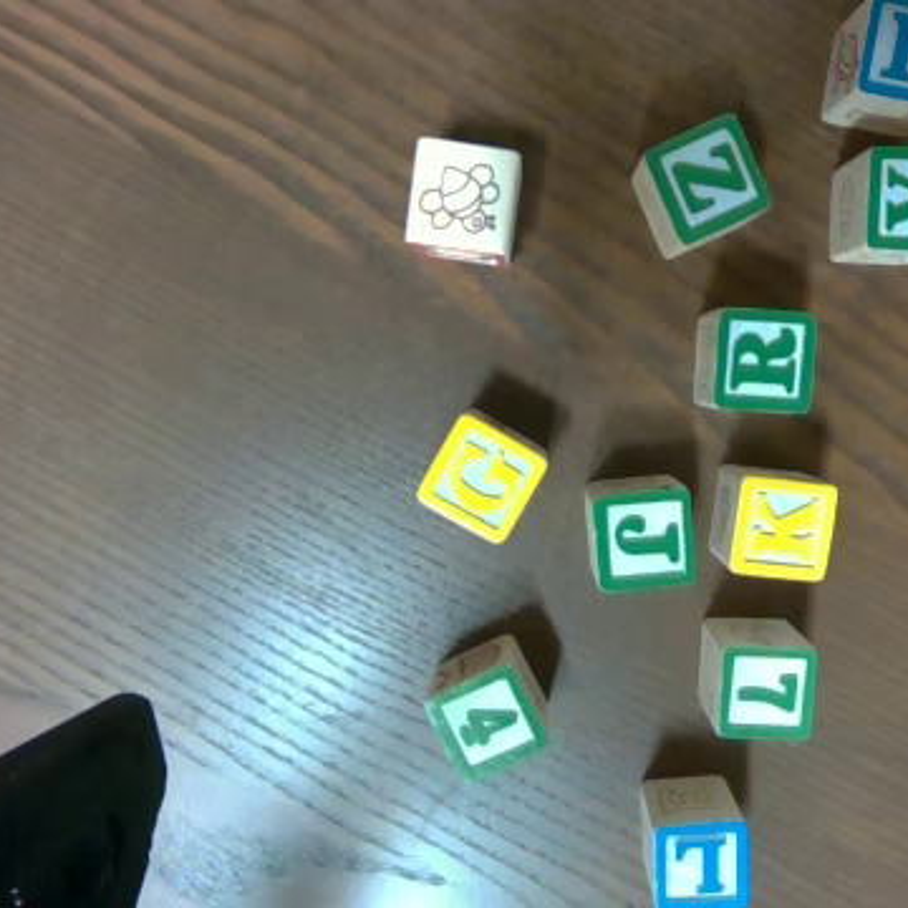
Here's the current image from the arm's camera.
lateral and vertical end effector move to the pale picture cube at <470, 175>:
left by 2.3 centimeters and up by 4.1 centimeters
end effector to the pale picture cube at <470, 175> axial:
17.7 centimeters
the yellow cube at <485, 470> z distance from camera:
24.6 centimeters
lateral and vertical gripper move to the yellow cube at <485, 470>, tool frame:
left by 1.9 centimeters and down by 4.0 centimeters
